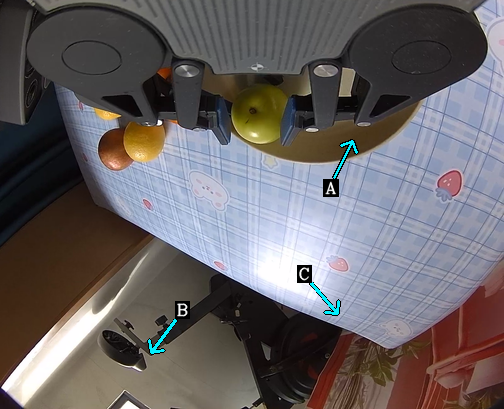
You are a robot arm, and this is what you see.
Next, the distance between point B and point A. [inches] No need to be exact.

about 37 in

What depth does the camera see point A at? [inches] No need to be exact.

about 6 in

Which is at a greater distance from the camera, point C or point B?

point B

